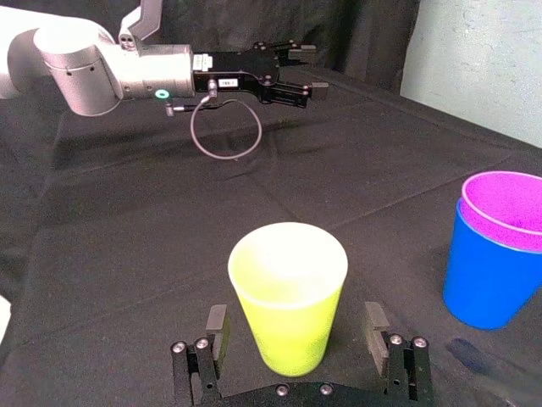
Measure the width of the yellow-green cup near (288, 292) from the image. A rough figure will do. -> Maybe 0.06 m.
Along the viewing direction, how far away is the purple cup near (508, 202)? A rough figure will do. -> Around 0.22 m.
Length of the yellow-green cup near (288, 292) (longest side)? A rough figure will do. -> around 0.09 m
